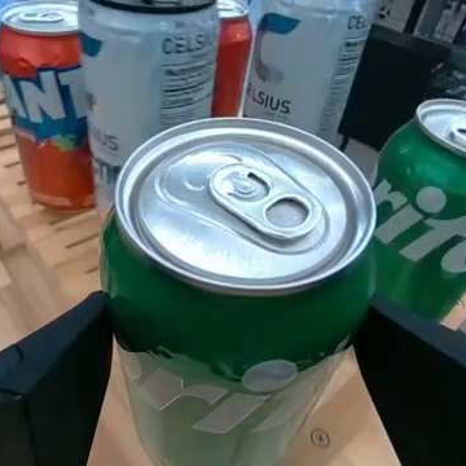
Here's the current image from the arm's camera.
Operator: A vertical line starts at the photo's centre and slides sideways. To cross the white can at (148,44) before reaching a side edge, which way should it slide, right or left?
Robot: left
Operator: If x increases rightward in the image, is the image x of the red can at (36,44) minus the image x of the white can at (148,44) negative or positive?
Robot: negative
